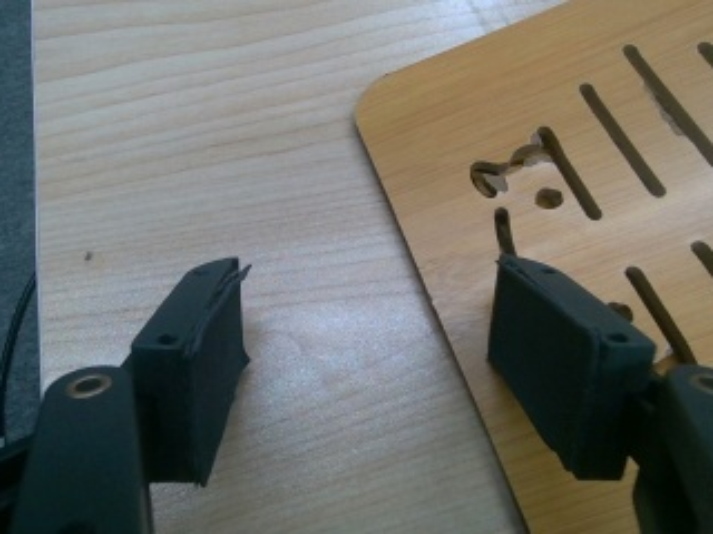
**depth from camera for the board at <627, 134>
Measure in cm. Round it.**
13

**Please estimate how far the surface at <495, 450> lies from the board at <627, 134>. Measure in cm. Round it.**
9

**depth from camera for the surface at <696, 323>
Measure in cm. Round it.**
11

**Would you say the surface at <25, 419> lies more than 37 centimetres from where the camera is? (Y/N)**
Y.

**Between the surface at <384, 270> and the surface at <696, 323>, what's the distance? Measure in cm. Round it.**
7

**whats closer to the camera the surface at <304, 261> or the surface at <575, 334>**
surface at <575, 334>

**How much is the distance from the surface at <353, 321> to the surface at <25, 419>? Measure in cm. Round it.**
76

